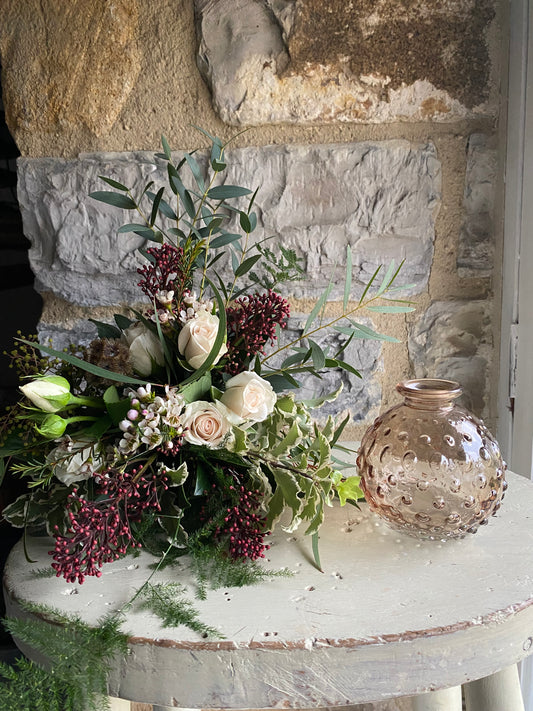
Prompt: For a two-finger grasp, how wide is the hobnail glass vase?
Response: 11.4cm.

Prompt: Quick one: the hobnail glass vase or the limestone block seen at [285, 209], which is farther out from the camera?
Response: The limestone block.

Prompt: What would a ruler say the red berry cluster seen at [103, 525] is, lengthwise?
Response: 10.6cm.

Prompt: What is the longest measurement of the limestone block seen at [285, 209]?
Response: 44.5cm.

